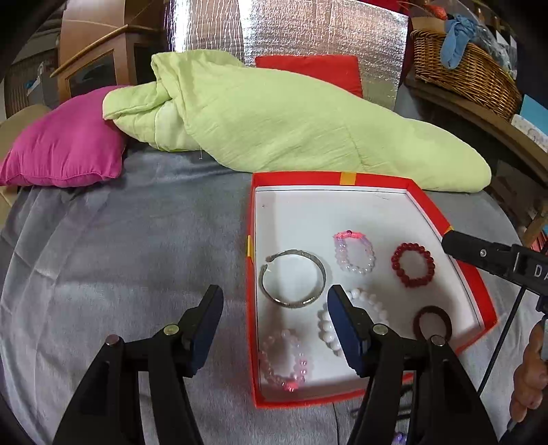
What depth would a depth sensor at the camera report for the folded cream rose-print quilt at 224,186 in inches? Folded cream rose-print quilt not visible.
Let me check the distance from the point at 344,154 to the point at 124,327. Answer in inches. 14.9 inches.
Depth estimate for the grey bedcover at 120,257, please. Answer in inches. 8.5 inches.
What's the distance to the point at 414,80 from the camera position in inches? 22.5 inches.
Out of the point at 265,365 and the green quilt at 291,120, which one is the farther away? The green quilt at 291,120.
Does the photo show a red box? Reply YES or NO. YES.
